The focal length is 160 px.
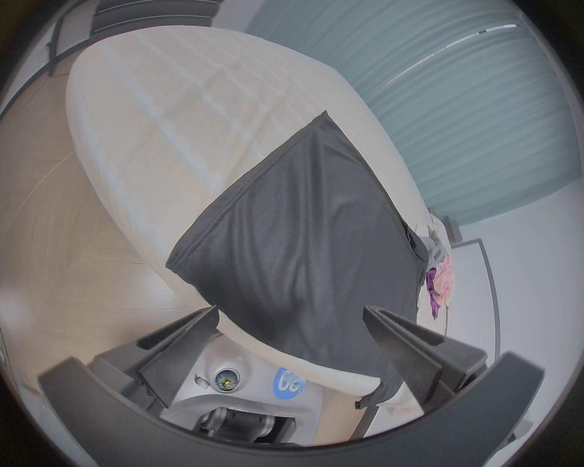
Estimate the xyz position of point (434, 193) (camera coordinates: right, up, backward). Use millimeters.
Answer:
(1522, 428, -1294)

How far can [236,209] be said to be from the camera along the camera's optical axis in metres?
0.147

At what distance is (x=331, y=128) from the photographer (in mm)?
318

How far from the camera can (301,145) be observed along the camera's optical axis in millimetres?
235

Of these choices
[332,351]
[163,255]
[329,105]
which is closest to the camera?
[163,255]

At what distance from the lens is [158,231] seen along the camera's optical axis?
109 mm

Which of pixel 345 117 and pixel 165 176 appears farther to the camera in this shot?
pixel 345 117

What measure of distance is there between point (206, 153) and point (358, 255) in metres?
0.253

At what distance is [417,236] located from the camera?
45.3 cm

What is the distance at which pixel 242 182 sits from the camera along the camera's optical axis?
6.26 inches

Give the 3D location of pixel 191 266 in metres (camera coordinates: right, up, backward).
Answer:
(-0.081, -0.027, -0.114)

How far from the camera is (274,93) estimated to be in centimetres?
24.0

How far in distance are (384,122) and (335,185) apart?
1503mm

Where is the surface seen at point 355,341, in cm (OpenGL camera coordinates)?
(9.3, -15.7, -19.2)

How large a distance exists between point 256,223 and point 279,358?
0.522ft

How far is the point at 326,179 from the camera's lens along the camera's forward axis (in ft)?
0.803

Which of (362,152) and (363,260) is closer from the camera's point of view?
(363,260)

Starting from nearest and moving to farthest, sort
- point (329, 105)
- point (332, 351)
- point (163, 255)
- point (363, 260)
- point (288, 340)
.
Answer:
1. point (163, 255)
2. point (288, 340)
3. point (332, 351)
4. point (363, 260)
5. point (329, 105)

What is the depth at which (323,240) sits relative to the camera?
20.5cm

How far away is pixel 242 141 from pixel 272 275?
159mm

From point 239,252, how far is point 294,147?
178 millimetres

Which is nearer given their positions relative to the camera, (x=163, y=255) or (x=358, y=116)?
(x=163, y=255)

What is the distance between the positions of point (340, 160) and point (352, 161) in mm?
60
